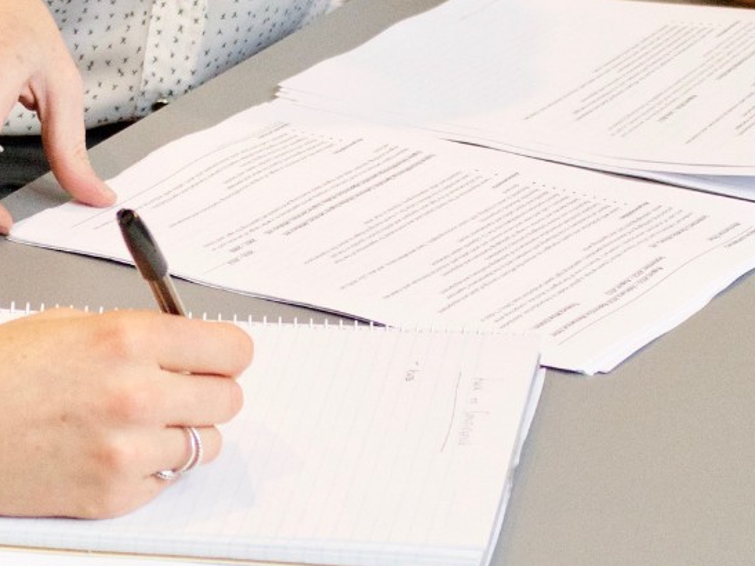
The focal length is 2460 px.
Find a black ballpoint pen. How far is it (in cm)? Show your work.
Location: (149, 261)
Edge pixels: (123, 210), (181, 316)
Size in the image = √((181 − 123)² + (316 − 210)²) = 121 px
True size ≈ 4.2 cm
Distance from the camera = focal length × true size ÷ size in the image = 2460 × 4.2 ÷ 121 = 85.4 cm
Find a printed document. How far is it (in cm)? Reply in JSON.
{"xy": [429, 233], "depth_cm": 100.5}
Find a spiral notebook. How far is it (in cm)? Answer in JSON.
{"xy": [278, 478], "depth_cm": 84.6}
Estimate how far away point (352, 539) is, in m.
0.81
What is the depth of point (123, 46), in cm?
130.9
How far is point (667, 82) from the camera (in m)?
1.14
